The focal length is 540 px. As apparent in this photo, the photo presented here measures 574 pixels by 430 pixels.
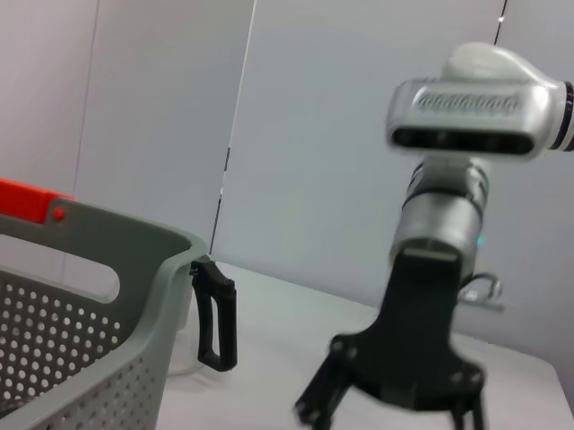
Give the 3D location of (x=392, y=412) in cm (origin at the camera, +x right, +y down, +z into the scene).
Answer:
(11.7, 20.5, 58.0)

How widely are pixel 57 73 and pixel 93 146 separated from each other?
99mm

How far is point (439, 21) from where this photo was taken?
840 mm

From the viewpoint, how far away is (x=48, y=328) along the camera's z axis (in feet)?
1.270

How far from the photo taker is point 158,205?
31.00 inches

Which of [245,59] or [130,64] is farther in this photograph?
[245,59]

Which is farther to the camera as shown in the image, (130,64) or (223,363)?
(130,64)

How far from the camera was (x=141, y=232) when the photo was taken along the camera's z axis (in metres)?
0.358

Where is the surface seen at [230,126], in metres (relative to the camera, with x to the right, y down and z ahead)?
(-0.086, -0.158, 0.943)

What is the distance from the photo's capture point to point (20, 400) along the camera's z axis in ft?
1.305

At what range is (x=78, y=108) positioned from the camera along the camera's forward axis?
1.940ft

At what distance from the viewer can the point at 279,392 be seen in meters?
0.569

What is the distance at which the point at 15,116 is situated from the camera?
51.8 cm

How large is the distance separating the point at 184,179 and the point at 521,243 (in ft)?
1.736

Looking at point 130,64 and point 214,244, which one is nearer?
point 130,64

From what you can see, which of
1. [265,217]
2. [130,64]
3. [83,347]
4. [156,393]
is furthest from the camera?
[265,217]

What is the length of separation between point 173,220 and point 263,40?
0.338 meters

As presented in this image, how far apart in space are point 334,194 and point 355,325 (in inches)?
9.03

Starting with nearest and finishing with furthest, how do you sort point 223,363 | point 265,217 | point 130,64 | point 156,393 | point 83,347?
point 156,393
point 83,347
point 223,363
point 130,64
point 265,217

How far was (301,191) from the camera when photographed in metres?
0.932

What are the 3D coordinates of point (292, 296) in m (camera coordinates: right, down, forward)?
(0.019, 0.126, 0.877)

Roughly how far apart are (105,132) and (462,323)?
621 mm

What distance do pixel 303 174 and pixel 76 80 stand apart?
1.433 feet
